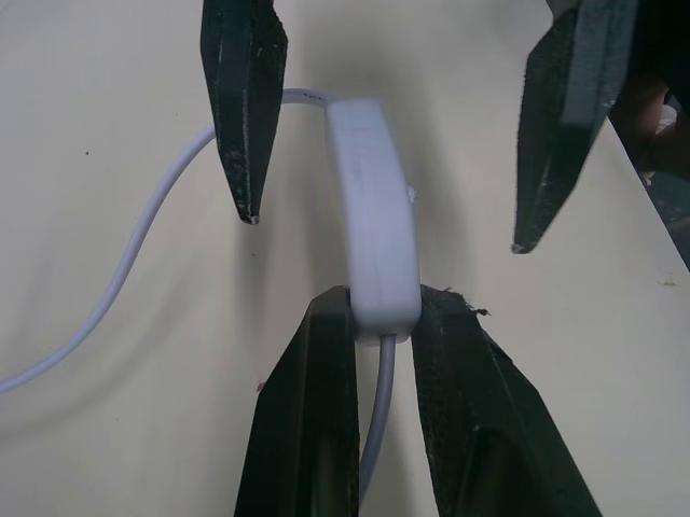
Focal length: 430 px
Tell me how far into the scene the point at (x=373, y=232) sits, measured from the camera. (Unit: cm)

I'd estimate 8.2 cm.

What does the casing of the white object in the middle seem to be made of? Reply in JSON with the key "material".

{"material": "plastic"}

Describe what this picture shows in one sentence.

Dark gripper jaws hold a white box-shaped object with a cord coming out of each end, above a pale surface, while another pair of dark pointed tips reaches in from the top.

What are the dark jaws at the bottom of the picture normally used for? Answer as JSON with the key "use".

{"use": "gripping and holding objects"}

the depth at point (x=534, y=198)? (Unit: cm)

Maybe 9.1 cm.

